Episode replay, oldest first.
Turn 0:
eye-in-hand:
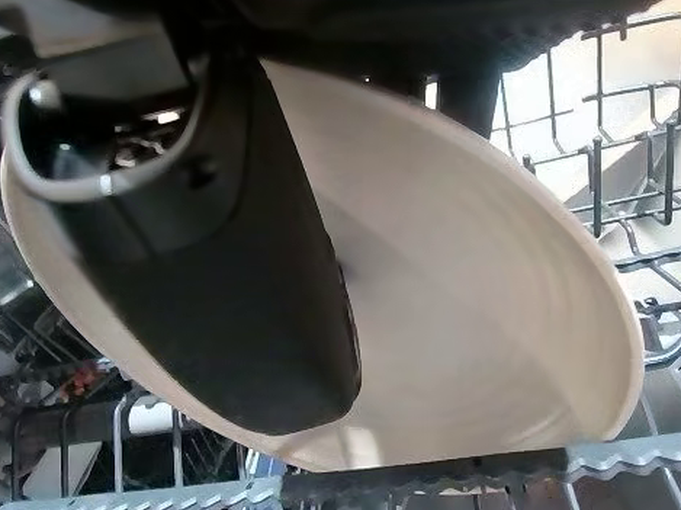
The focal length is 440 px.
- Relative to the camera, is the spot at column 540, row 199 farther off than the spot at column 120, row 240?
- yes
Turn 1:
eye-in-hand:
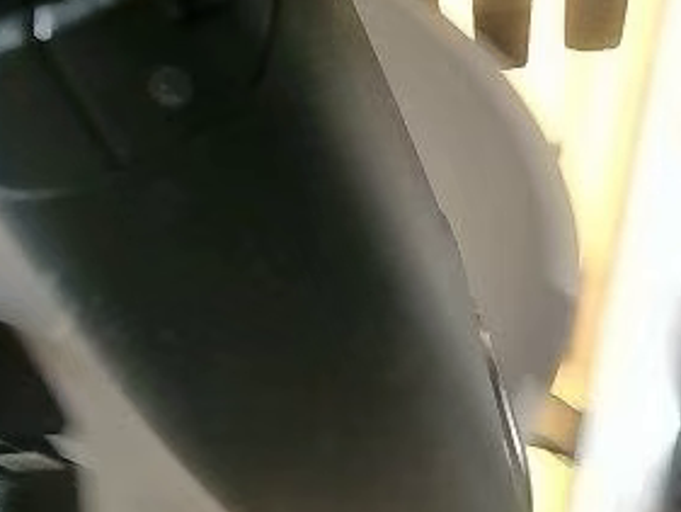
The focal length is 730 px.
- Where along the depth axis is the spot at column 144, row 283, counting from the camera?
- Roughly 63 mm from the viewpoint.
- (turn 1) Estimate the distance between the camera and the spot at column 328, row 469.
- 83 mm or so.
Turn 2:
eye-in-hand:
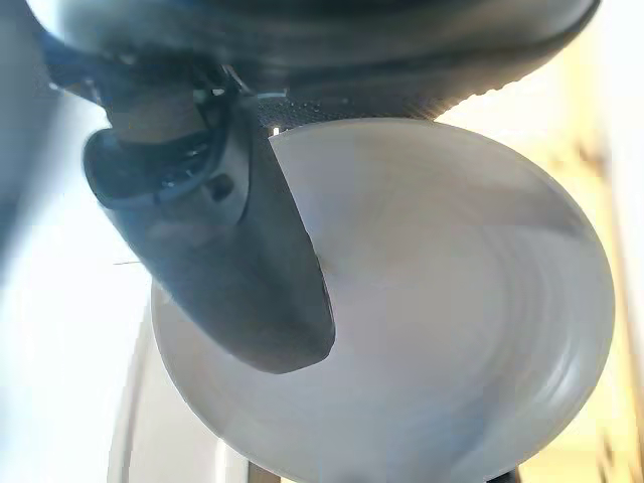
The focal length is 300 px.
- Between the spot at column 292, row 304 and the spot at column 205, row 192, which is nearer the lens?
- The spot at column 205, row 192, by the look of it.
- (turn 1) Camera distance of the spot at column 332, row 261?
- I'd estimate 64 mm.
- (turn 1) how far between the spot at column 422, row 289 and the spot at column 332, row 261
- My estimate is 13 mm.
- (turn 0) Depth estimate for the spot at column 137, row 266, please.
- That's 70 mm.
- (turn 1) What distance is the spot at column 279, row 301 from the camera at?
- About 64 mm.
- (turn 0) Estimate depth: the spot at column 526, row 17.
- Maybe 59 mm.
